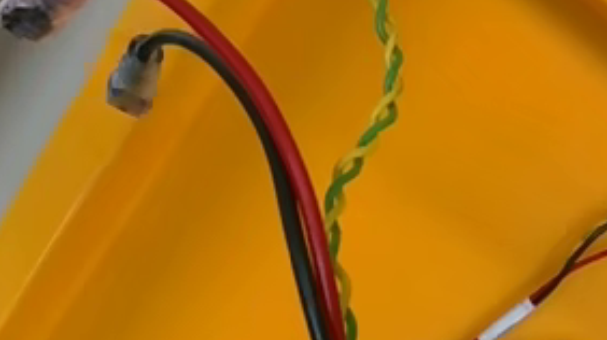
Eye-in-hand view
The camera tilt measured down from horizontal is 69°.
